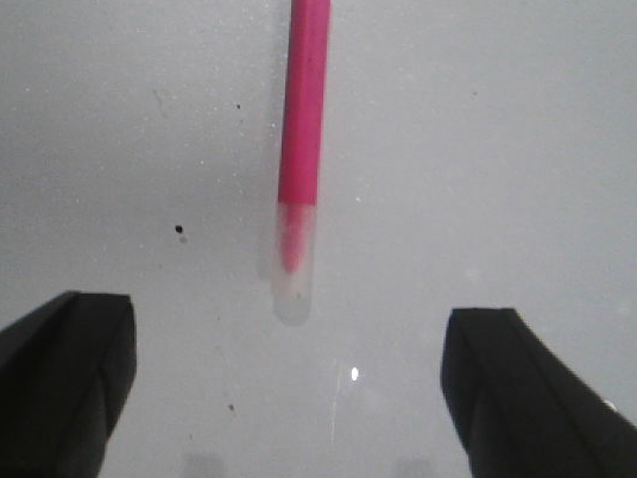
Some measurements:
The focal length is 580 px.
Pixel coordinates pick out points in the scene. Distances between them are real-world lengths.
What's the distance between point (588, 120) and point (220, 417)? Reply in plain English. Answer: My estimate is 189 mm.
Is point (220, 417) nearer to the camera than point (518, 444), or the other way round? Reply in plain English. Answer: That's point (518, 444).
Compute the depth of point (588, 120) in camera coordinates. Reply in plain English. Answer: It's roughly 238 mm from the lens.
